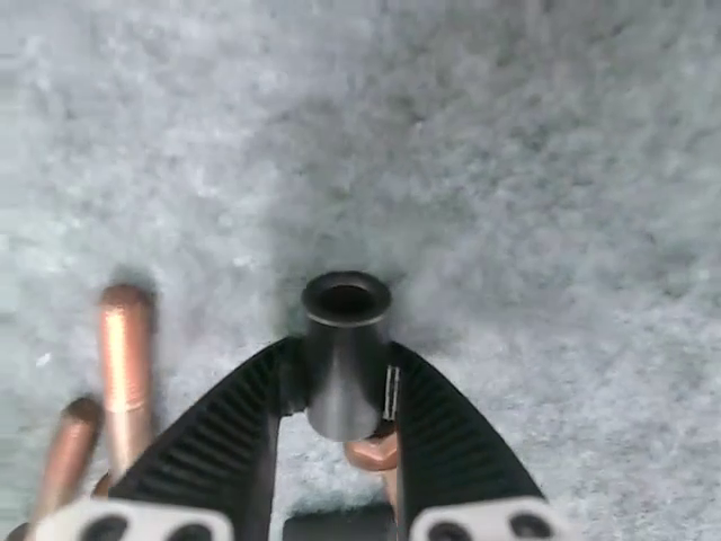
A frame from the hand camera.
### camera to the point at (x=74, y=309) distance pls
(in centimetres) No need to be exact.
11 centimetres

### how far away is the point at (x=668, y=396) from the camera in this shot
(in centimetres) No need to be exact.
13 centimetres

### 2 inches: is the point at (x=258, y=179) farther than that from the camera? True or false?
true

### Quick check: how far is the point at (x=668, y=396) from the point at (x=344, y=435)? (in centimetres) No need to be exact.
9 centimetres

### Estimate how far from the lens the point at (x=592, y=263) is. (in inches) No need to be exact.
4 inches

